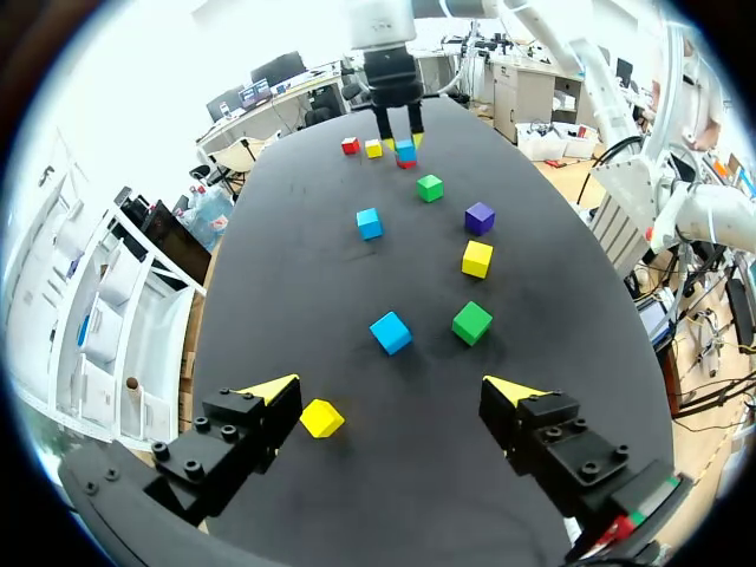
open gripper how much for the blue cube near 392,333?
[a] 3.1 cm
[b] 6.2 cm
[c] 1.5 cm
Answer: [a] 3.1 cm
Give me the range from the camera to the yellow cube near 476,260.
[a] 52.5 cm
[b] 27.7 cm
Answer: [b] 27.7 cm
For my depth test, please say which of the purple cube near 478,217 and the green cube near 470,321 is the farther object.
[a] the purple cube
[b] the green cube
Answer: [a] the purple cube
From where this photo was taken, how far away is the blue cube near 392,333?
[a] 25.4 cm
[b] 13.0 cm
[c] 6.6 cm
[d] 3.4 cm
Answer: [a] 25.4 cm
